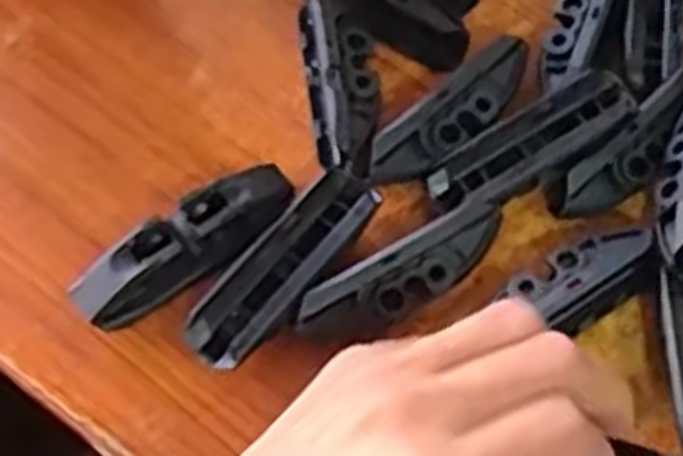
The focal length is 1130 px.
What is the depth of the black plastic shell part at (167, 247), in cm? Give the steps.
Edge pixels: (78, 312), (288, 180)
Real size ≈ 7.7 cm
Size in pixels = sqrt((288 - 78)^2 + (312 - 180)^2) = 248 px
Depth = focal length * real size / size in pixels = 1130 * 7.7 / 248 = 35.1 cm
